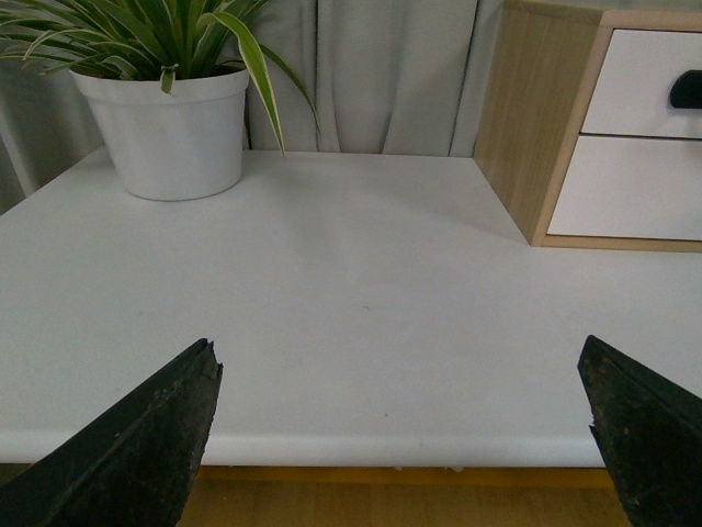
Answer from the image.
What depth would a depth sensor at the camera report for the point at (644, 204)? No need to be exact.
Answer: 411 millimeters.
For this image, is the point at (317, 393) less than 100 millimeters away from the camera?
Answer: No.
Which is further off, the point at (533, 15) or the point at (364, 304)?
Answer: The point at (533, 15).
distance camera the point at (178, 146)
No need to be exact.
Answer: 463 millimeters.
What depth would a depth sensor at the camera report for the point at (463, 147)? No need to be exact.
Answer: 647 millimeters.
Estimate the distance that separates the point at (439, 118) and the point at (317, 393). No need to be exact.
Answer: 474 millimeters.
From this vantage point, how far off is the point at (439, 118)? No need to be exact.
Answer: 618 millimeters.
